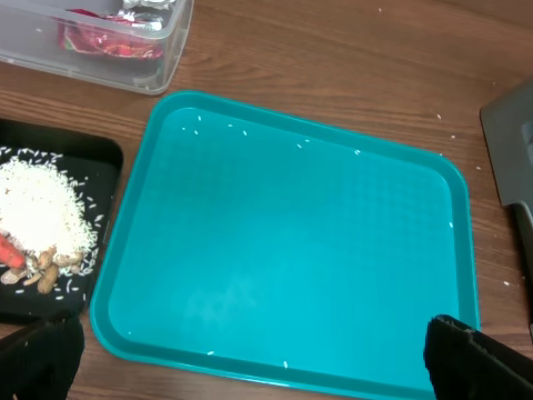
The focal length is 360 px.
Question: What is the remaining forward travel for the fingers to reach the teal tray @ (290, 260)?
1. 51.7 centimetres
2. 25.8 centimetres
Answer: 2

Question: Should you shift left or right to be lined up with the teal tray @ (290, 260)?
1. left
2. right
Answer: 2

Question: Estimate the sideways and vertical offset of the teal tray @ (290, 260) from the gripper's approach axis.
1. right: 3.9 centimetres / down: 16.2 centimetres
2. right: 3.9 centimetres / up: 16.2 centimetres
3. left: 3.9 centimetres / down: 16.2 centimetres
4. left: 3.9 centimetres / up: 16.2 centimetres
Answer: 1

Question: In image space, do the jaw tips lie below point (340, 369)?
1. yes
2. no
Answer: 2

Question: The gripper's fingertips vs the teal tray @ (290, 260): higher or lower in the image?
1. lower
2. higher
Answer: 1

